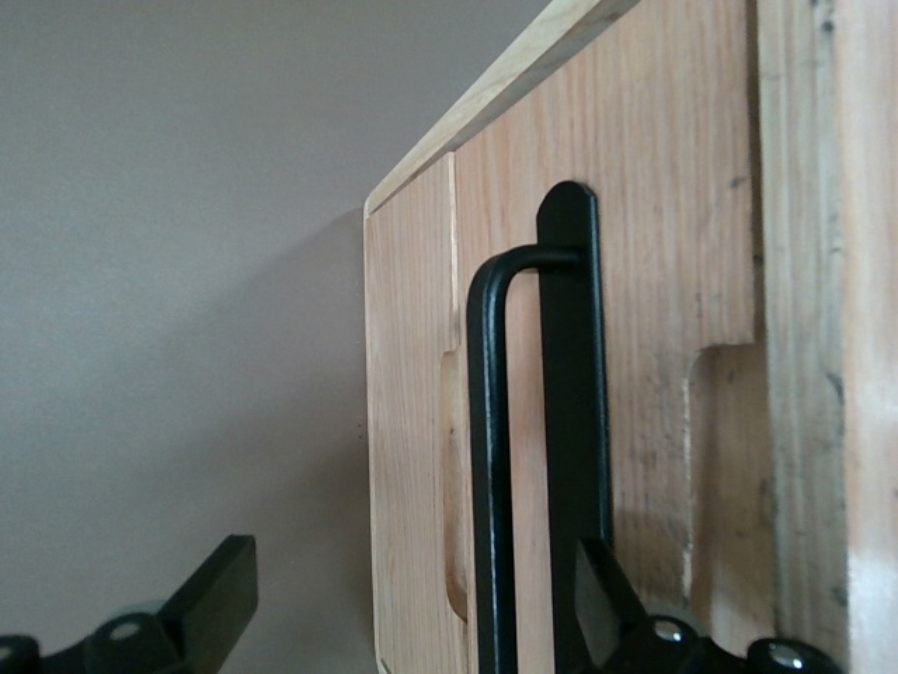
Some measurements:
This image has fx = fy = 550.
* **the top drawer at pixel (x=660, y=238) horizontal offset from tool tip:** Right by 60 mm.
